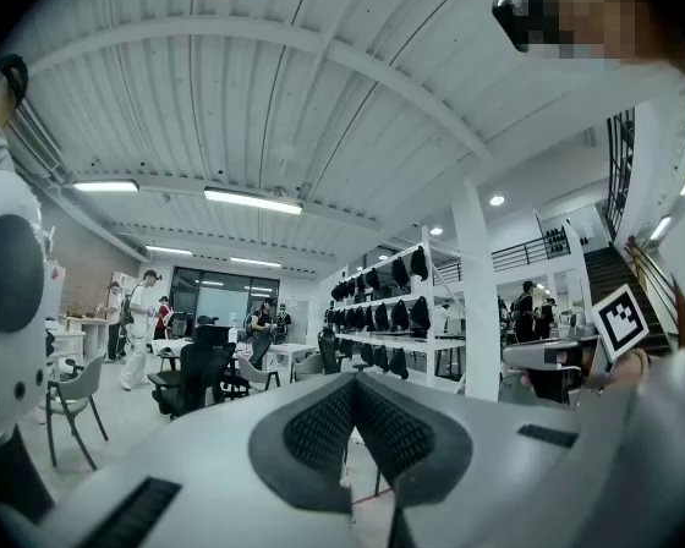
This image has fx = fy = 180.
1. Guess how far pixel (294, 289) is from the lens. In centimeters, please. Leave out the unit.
482.5
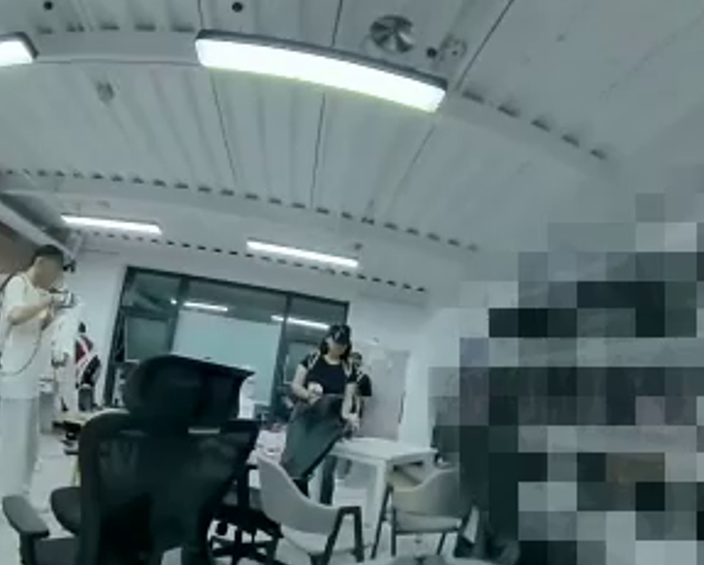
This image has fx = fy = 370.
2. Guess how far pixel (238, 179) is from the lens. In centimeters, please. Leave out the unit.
352.0
